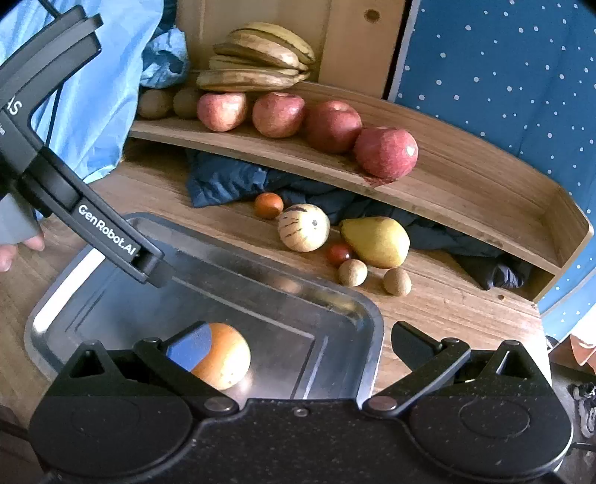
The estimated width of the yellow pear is 0.060 m.
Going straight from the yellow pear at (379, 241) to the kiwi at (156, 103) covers 0.370 m.
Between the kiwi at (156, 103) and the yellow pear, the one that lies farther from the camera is the kiwi.
